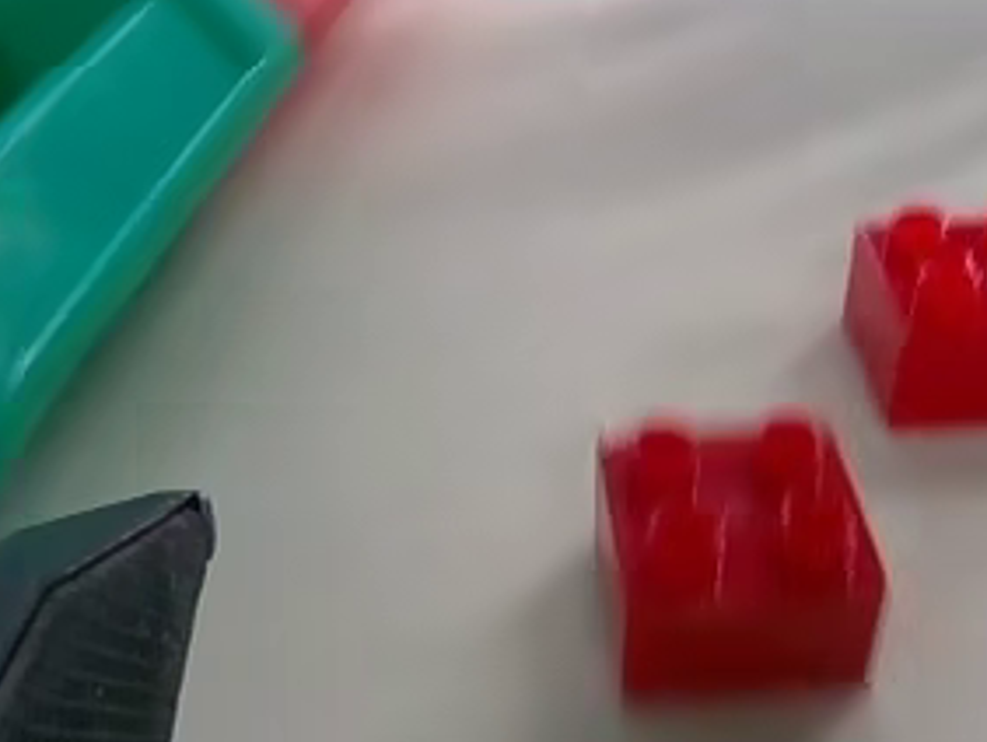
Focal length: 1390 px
Query: Which way should the red block at (743, 572) slide to get closer to the centre of the photo, right or left?
Result: left
Query: Should a person facing the camera turn right to look at the red block at (743, 572)?
Result: no
